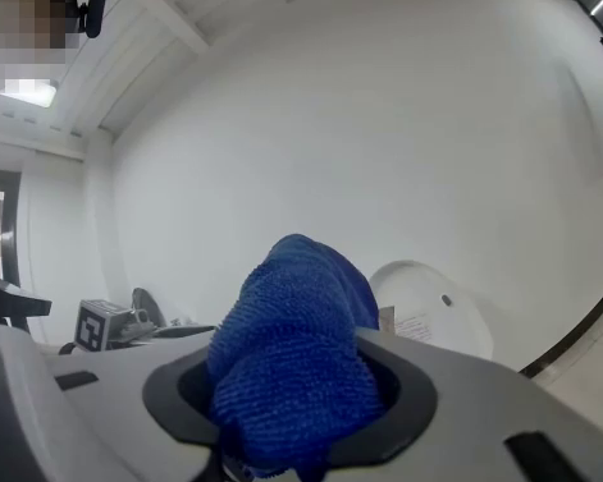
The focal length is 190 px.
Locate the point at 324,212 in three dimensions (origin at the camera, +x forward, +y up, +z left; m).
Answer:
(0.711, 0.104, -0.086)

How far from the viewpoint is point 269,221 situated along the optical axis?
76.6 centimetres

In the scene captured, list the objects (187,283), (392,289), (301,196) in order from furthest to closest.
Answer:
(187,283)
(301,196)
(392,289)

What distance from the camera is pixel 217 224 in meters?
0.834

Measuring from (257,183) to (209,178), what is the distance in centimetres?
27.1

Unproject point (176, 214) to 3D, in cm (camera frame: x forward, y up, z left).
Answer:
(90.6, 13.1, 66.7)

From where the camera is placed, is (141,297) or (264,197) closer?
(264,197)

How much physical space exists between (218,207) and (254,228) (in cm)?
21.3

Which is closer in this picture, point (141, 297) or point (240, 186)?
point (240, 186)

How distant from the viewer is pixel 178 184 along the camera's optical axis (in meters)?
0.891

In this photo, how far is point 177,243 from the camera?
913mm

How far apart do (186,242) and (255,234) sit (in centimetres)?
41.0

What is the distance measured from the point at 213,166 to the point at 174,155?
32.1 centimetres

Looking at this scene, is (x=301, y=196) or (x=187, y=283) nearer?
(x=301, y=196)

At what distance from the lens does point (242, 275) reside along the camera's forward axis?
0.807 metres

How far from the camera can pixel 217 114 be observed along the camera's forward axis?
2.636 feet

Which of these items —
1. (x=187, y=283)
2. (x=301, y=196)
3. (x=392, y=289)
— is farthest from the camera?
(x=187, y=283)

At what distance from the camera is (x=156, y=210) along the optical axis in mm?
954

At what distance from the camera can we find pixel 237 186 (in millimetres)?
795

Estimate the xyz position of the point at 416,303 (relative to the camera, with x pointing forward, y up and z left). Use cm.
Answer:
(55.5, -20.2, -35.9)

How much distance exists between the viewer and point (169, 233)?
0.927 metres

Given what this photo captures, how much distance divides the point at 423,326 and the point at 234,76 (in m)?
1.369

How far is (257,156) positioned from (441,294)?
0.850 m
